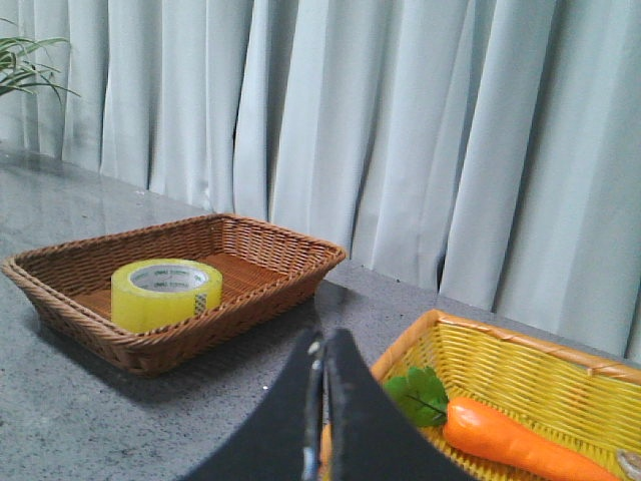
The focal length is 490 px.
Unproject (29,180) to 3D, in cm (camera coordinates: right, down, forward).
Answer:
(-62.2, -10.4, 104.3)

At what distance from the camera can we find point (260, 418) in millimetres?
77

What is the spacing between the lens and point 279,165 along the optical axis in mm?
850

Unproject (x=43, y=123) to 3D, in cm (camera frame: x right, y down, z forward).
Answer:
(-72.3, -27.3, 127.4)

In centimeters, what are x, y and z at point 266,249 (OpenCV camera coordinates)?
(-8.3, 2.7, 70.7)

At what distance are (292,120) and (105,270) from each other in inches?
14.99

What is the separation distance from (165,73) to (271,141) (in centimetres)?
28.1

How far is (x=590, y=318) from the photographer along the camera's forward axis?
615 millimetres

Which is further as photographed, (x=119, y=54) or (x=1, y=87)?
(x=1, y=87)

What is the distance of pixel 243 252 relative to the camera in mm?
726

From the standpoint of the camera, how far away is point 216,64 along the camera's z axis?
2.846 feet

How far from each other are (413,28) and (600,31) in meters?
0.219

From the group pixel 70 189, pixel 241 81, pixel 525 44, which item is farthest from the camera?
pixel 70 189

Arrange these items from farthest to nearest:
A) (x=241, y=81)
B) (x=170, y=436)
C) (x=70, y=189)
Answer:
(x=70, y=189) > (x=241, y=81) > (x=170, y=436)

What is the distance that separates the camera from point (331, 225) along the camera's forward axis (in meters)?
0.817

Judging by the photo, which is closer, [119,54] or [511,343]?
[511,343]

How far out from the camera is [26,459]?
34.7 centimetres

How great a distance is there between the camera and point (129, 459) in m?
0.358

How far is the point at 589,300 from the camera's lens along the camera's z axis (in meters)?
0.611

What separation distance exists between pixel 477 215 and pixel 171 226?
16.35 inches

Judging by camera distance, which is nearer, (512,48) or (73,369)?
(73,369)

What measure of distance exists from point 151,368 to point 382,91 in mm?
509

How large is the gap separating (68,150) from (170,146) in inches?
15.76
